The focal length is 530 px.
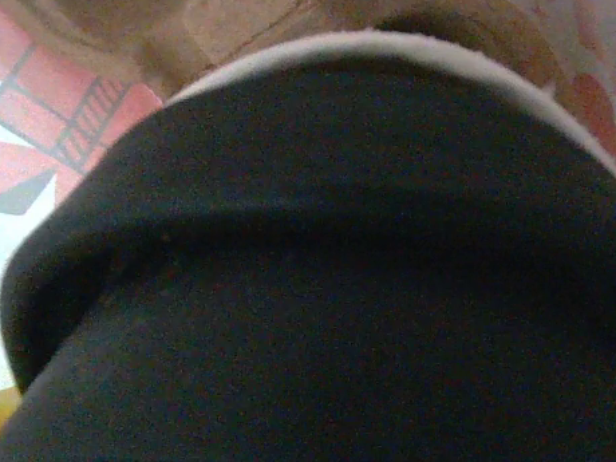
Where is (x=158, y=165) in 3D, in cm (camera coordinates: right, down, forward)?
(-1.8, -0.8, 6.6)

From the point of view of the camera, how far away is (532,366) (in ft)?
0.172

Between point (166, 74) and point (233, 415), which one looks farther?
point (166, 74)

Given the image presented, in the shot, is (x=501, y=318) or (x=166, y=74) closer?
(x=501, y=318)

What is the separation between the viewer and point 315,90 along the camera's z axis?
0.228 ft

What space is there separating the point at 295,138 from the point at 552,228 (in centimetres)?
3.1

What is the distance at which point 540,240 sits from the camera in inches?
2.27

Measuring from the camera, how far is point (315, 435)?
0.155 ft

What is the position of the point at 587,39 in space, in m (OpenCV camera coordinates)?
(0.084, -0.058, 0.149)

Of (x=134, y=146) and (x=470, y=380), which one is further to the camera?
(x=134, y=146)

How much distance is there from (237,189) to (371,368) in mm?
24

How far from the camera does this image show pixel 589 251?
59mm

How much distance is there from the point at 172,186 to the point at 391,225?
0.026 meters

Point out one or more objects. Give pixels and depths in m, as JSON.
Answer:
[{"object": "lidded coffee cup", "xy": [363, 279], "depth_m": 0.055}]

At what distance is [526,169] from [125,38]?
117mm

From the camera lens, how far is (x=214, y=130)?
67 millimetres

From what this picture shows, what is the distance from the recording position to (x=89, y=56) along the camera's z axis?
138 millimetres

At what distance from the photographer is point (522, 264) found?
2.38 inches
